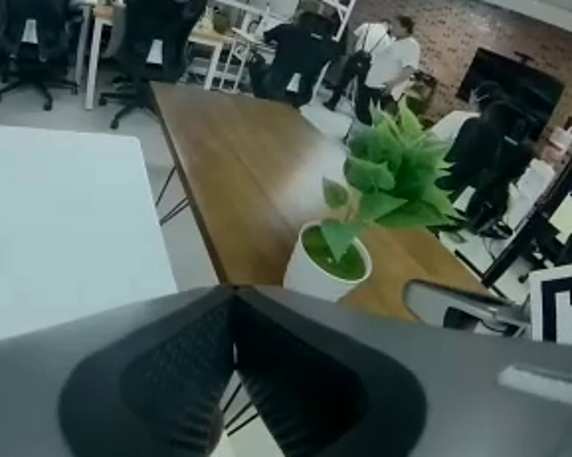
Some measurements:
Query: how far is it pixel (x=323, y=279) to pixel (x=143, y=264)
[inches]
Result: 9.2 in
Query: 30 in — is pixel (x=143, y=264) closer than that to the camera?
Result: yes
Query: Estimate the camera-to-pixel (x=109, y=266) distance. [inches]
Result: 13.6 in
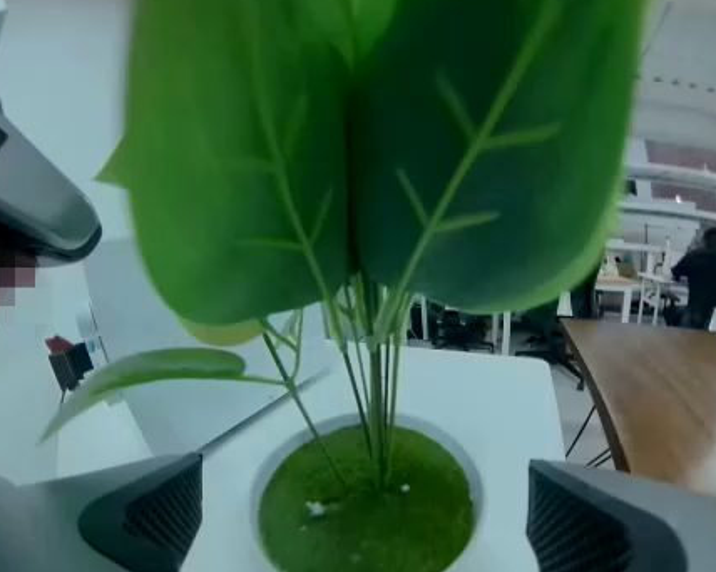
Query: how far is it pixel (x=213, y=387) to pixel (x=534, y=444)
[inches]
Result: 14.4 in
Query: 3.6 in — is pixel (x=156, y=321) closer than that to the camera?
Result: no
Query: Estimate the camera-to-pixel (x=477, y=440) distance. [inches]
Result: 8.8 in
